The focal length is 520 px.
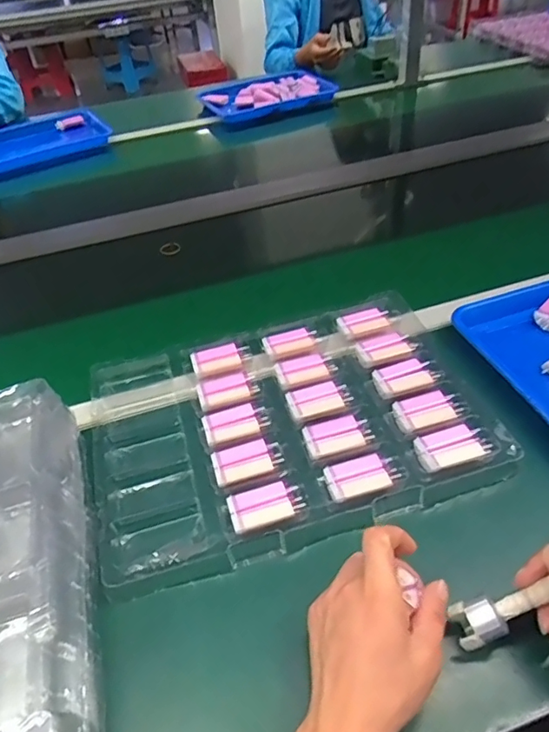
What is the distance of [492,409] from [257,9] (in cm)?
232.8

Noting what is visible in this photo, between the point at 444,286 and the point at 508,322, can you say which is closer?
the point at 508,322

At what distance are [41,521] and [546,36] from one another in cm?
200.4

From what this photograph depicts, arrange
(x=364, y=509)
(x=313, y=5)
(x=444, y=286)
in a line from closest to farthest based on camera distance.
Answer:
(x=364, y=509) < (x=444, y=286) < (x=313, y=5)

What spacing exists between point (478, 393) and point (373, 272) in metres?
0.762

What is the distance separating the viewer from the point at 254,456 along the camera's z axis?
533mm

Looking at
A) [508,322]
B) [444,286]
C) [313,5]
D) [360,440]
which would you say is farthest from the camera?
[313,5]

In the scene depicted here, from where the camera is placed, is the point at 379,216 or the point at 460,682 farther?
the point at 379,216

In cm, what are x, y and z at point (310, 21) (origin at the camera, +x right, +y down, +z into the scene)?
(12.5, -119.2, 179.8)

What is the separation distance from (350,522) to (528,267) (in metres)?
0.979

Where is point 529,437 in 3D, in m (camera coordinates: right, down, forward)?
(0.254, 0.072, 0.518)

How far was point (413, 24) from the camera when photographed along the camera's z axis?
131.9 cm

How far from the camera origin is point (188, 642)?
515mm

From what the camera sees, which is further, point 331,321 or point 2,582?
point 331,321

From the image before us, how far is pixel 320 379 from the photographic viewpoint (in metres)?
0.602

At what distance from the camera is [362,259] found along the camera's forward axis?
1.214 metres

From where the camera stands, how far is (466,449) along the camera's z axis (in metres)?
0.517

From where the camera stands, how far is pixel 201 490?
0.508 meters

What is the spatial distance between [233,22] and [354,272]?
6.214 ft

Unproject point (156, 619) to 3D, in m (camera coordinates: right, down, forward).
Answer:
(-0.115, 0.248, 0.508)

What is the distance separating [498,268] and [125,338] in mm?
899

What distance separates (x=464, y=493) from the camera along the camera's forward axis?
503mm

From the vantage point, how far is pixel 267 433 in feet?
1.826
